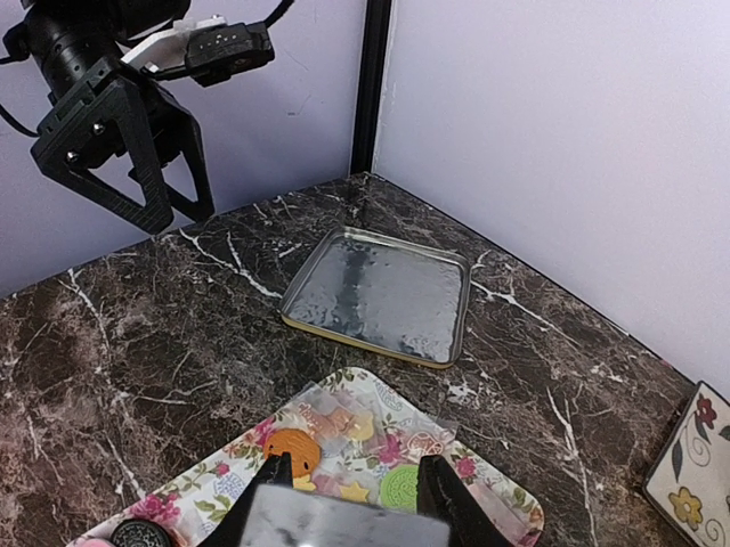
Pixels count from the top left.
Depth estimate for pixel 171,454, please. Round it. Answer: 0.26 m
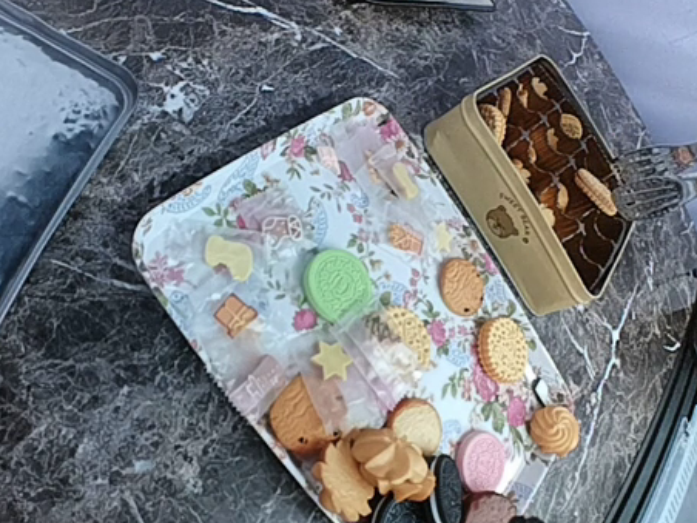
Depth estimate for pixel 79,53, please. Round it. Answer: 0.26 m
